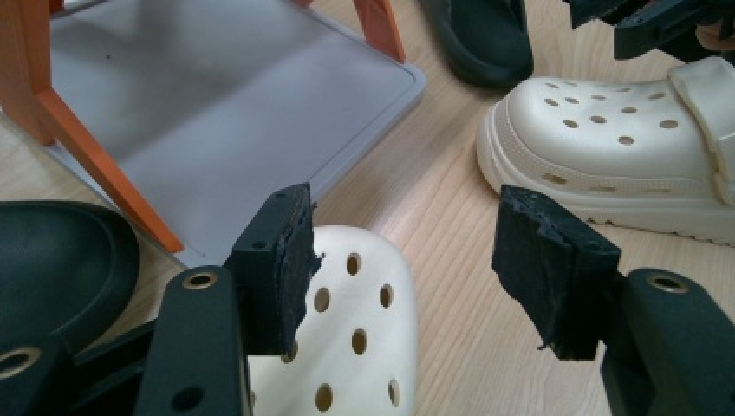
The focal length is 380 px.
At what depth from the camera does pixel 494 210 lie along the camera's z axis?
0.270 meters

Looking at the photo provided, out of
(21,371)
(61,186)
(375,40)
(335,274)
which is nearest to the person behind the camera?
(21,371)

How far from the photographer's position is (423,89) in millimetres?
316

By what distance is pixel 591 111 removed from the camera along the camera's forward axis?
0.244 meters

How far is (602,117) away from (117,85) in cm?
32.7

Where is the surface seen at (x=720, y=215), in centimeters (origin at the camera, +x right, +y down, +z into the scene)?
(24.8, 0.5, 26.3)

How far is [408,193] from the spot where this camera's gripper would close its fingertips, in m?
0.154

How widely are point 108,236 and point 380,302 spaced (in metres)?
0.138

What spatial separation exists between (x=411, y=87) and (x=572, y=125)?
12.9 centimetres

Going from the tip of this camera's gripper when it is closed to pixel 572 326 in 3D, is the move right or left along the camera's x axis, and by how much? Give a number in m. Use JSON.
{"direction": "right", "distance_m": 0.031}

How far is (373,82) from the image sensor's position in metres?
0.306

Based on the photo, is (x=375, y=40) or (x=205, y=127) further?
(x=375, y=40)

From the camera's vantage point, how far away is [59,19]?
28.1cm

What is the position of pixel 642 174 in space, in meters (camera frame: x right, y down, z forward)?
(0.177, -0.022, 0.241)

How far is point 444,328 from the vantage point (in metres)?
0.215

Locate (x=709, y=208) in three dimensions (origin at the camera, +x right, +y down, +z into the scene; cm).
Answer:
(23.8, 0.0, 25.9)

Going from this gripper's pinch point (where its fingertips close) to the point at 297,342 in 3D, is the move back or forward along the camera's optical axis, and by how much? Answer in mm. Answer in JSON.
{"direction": "forward", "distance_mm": 22}

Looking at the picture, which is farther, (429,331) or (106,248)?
(429,331)

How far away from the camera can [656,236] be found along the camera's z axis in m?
0.284

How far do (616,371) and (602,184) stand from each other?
0.711 feet

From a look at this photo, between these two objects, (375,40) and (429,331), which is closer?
(429,331)

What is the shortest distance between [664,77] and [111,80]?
0.542m

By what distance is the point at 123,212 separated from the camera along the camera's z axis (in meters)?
0.198

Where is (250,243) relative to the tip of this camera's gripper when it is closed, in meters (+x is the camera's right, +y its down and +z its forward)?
(-0.033, 0.005, -0.038)

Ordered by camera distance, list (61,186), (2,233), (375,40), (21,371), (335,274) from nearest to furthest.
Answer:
(21,371) < (335,274) < (2,233) < (61,186) < (375,40)

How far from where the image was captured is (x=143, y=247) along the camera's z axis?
0.209m

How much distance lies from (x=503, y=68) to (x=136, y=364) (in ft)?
1.118
